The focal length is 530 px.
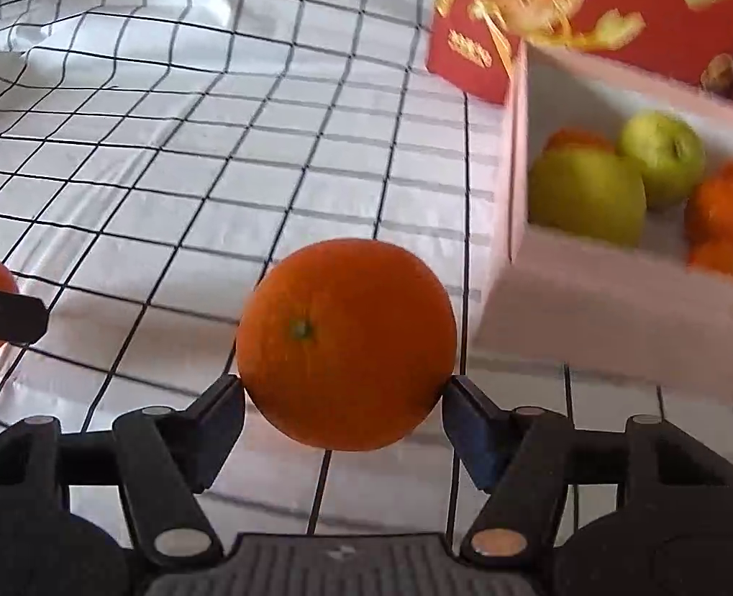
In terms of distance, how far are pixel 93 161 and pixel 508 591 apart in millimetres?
331

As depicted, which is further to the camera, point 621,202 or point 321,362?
point 621,202

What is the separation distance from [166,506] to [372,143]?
29.3 centimetres

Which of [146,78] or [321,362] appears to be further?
[146,78]

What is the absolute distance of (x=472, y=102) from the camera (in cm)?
37.7

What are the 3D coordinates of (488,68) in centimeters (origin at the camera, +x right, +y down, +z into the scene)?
(9.1, -16.5, 35.9)

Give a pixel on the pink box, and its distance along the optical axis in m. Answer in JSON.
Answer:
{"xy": [623, 319], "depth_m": 0.195}

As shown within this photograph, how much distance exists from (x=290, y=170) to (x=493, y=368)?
6.43 inches

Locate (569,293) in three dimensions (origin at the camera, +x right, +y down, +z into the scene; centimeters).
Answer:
(7.6, -0.1, 19.2)

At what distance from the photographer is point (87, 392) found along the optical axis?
0.196 m

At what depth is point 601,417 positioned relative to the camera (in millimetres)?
208

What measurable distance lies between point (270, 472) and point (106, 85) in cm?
34.2

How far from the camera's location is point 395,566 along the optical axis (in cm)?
5.5

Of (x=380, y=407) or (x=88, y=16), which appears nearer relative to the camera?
(x=380, y=407)

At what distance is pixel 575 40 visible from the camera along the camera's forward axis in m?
0.305

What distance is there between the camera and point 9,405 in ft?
0.608

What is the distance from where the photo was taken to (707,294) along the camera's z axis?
0.176m

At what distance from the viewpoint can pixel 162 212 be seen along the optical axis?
27.1 centimetres
